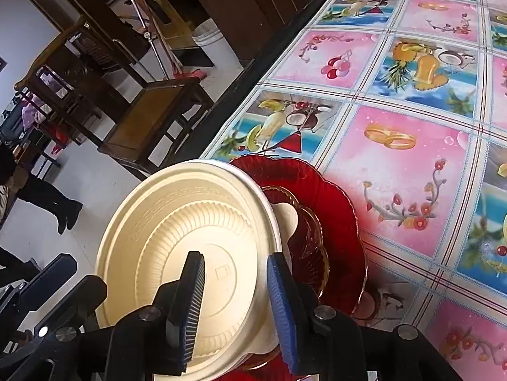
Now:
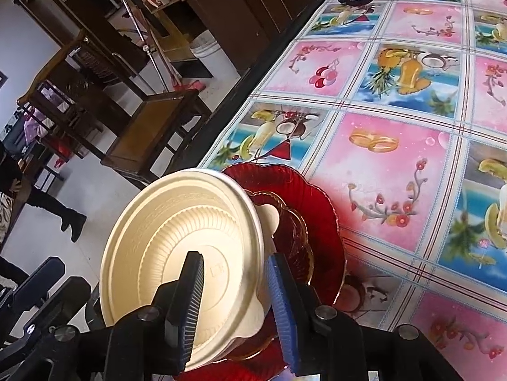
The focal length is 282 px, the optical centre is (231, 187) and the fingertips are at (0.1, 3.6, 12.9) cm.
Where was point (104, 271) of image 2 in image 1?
[100, 267]
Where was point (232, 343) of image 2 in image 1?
[244, 358]
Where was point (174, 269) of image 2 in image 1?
[175, 269]
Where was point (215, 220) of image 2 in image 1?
[222, 217]
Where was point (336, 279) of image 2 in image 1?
[353, 285]
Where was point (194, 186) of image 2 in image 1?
[199, 179]
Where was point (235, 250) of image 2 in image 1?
[245, 251]
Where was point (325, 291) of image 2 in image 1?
[340, 297]
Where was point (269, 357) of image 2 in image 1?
[277, 368]
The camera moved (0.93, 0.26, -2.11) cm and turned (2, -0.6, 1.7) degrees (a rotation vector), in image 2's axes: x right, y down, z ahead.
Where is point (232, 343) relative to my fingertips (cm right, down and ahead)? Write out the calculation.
Same point in image 1: (244, 358)
Lens distortion: too large to triangulate
Depth ≈ 14.0 cm
Right of the camera ≈ 0.0 cm
Down from the camera ≈ 8.7 cm
Offset = (right, down, depth) − fingertips = (0.0, 8.7, 14.0) − (0.1, 3.6, 12.9) = (-0.1, 5.1, 1.1) cm
Would closing now pinch that exact spot? no
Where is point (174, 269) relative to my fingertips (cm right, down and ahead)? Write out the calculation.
Same point in image 1: (175, 269)
Lens distortion: small
With the camera's turn undone = (175, 269) rotated by (-2, 0.6, -1.7) degrees = (180, 281)
Disparity in y = 281 − 269 = 12 px
Pixels from centre = 281 − 187 = 94 px
Depth = (focal length × move down − pixels from centre × move ahead) / disparity = (282 × 0.26 − 94 × (-2.11)) / 12 = (73.32 − (-198.34)) / 12 = 271.66 / 12 = 22.6 cm
Right of the camera ≈ -4.8 cm
Down from the camera ≈ 6.9 cm
Offset = (right, down, depth) − fingertips = (-4.8, 6.9, 22.6) − (0.1, 3.6, 12.9) = (-4.9, 3.3, 9.7) cm
Would closing now pinch that exact spot? no
